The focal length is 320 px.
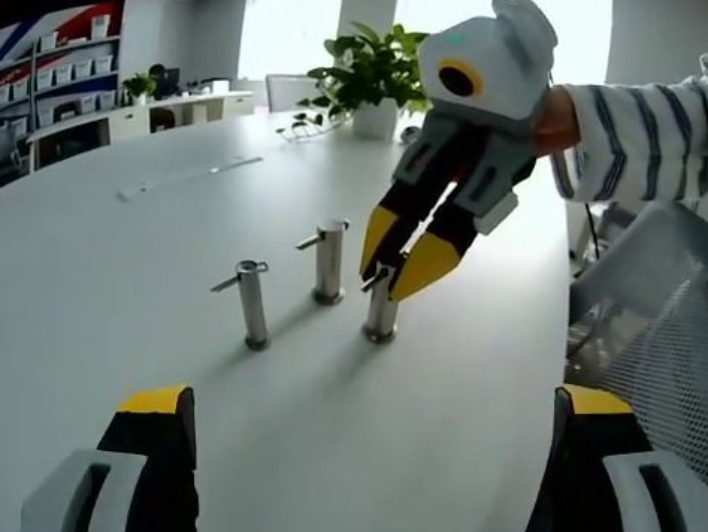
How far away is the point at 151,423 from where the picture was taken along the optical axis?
7.2 cm

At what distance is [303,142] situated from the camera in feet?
2.437

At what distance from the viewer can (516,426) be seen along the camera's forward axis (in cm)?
16.5

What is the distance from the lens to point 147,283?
0.804ft

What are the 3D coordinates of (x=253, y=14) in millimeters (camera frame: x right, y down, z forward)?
(-1393, -3305, 3052)

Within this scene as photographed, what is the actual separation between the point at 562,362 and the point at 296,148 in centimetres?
65.8

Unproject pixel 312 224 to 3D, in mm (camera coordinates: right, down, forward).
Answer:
(-48, -48, 367)

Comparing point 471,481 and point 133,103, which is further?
point 133,103

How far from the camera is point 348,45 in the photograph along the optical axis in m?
0.722

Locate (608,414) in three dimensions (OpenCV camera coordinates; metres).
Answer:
(0.077, 0.047, 0.065)

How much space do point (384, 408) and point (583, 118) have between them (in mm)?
246

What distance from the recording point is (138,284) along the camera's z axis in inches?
9.49

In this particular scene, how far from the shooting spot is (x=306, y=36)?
2782 mm

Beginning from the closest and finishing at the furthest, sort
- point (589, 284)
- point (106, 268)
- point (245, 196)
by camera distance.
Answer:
1. point (106, 268)
2. point (589, 284)
3. point (245, 196)

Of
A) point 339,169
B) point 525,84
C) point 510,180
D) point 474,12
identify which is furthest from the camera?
point 474,12

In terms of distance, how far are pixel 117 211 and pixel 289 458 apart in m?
0.411

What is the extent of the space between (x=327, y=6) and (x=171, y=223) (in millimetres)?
3402

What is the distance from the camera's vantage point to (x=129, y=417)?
2.76 inches

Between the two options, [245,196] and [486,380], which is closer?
[486,380]

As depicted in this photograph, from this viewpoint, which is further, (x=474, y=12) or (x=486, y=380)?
(x=474, y=12)

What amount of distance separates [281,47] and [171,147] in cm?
329.6

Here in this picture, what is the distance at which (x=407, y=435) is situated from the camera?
0.162 metres

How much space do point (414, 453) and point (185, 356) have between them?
159 mm
